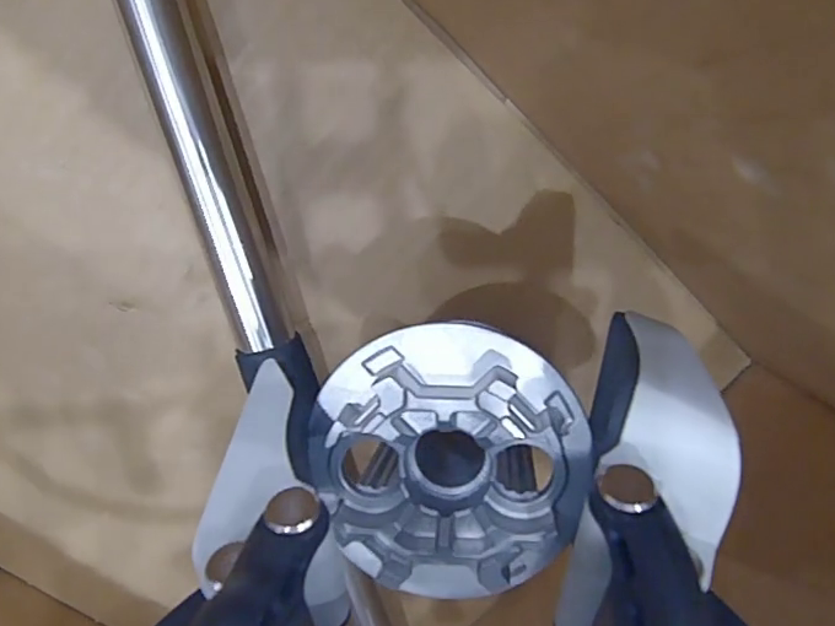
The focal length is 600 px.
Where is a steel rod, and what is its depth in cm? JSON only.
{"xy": [193, 103], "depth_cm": 13.5}
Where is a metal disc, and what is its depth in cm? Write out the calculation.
Location: (445, 471)
Opposite edges: (451, 322), (451, 598)
Span in the image = 598 - 322 = 276 px
True span ≈ 5.1 cm
Depth = focal length * true span / span in the image = 600 * 5.1 / 276 = 11.1 cm
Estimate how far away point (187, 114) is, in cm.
13.4
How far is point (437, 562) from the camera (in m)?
0.107
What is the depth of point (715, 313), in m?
0.182
